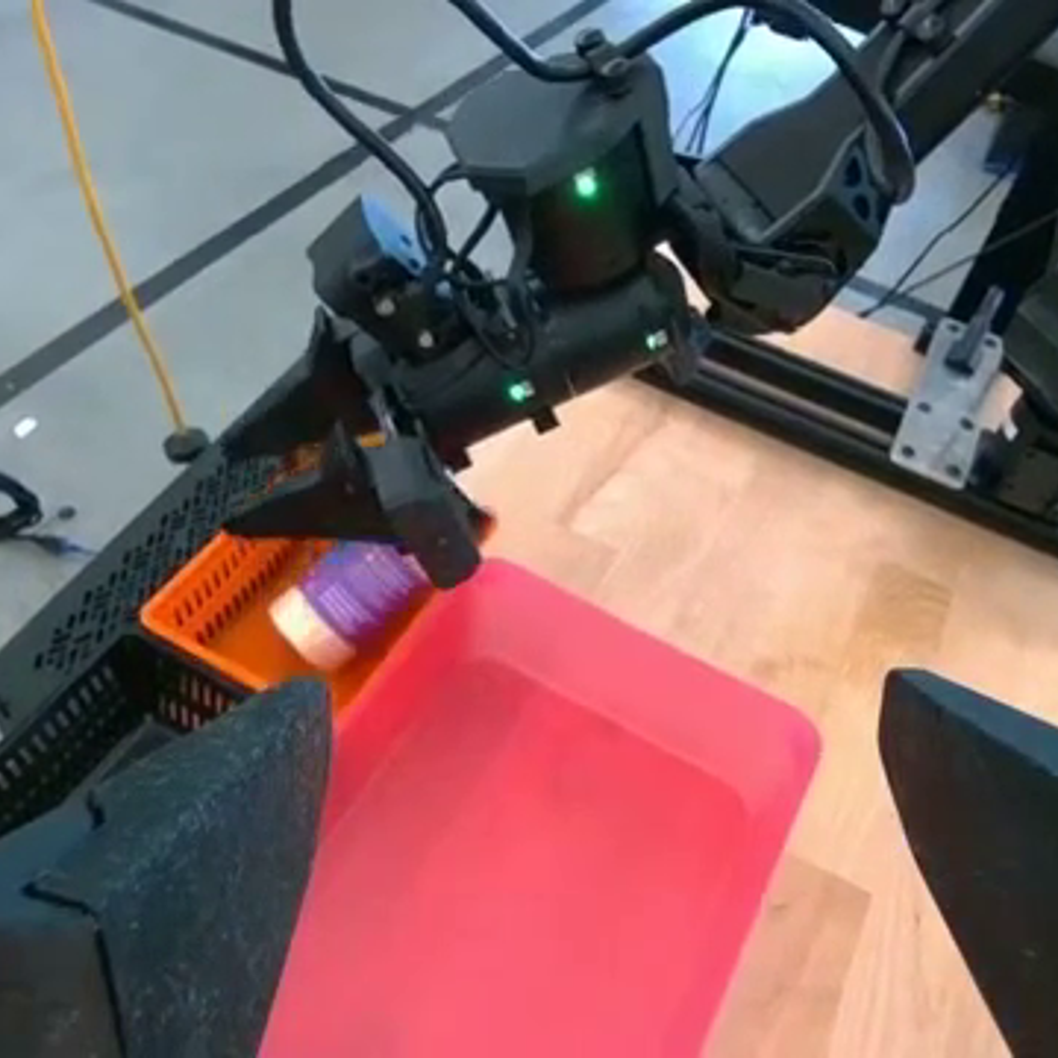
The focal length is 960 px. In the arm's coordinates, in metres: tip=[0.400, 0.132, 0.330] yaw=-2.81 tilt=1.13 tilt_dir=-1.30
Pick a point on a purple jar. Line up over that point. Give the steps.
Purple jar: at (345, 601)
Spot straight below the gripper: below the picture
Offset right in the picture ≈ -0.058 m
Offset up in the picture ≈ 0.239 m
Picture right, in the arm's axes = (cos(yaw), sin(yaw)) = (cos(-2.81), sin(-2.81)) = (-0.946, -0.326)
Picture up, in the arm's axes = (-sin(yaw), cos(yaw)) = (0.326, -0.946)
Move = offset right * picture right + offset up * picture up = -0.058 * (-0.946, -0.326) + 0.239 * (0.326, -0.946) = (0.133, -0.207) m
Goal = tip + move = (0.400, 0.132) + (0.133, -0.207) = (0.533, -0.075) m
Distance to move = sqrt(0.133^2 + (-0.207)^2) = 0.246 m
Already lined up (within 0.02 m)? 0.246 >= 0.02, so no
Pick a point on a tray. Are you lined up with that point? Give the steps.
Tray: at (562, 794)
Spot straight below the gripper: below the picture
Offset right in the picture ≈ 0.054 m
Offset up in the picture ≈ 0.173 m
Picture right, in the arm's axes = (cos(yaw), sin(yaw)) = (cos(-2.81), sin(-2.81)) = (-0.946, -0.326)
Picture up, in the arm's axes = (-sin(yaw), cos(yaw)) = (0.326, -0.946)
Move = offset right * picture right + offset up * picture up = 0.054 * (-0.946, -0.326) + 0.173 * (0.326, -0.946) = (0.005, -0.181) m
Goal = tip + move = (0.400, 0.132) + (0.005, -0.181) = (0.405, -0.049) m
Distance to move = sqrt(0.005^2 + (-0.181)^2) = 0.181 m
Lined up (within 0.02 m)? 0.181 >= 0.02, so no
